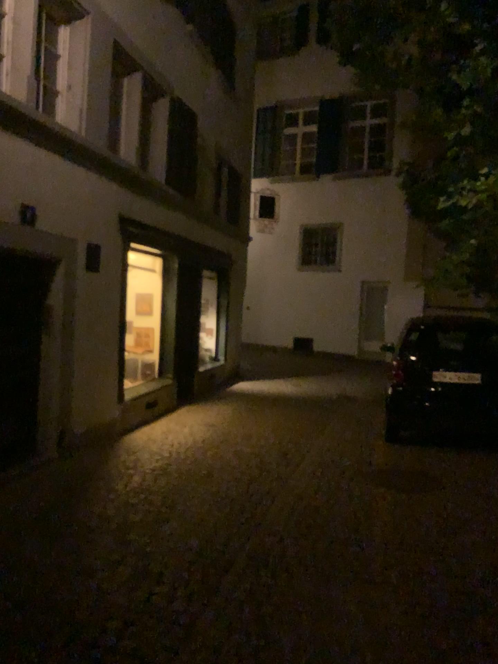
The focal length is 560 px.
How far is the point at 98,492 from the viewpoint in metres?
4.44

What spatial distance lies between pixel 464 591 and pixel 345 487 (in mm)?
1809

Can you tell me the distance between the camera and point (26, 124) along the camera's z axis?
4438 millimetres

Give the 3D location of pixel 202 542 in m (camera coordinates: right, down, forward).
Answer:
(-0.30, 1.45, 3.72)

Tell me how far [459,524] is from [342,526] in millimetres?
870

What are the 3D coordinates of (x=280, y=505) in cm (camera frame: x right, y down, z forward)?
(26, 145, 448)

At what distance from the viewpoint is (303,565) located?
11.3 feet

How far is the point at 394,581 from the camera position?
3.26m

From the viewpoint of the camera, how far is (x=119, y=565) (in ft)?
10.9

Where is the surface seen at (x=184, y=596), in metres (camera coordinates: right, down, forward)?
(-0.35, 1.48, 3.05)

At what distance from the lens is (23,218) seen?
4.40 metres

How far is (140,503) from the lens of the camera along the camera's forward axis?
4.31 m

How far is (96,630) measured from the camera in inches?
104

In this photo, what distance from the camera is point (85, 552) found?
3443 millimetres
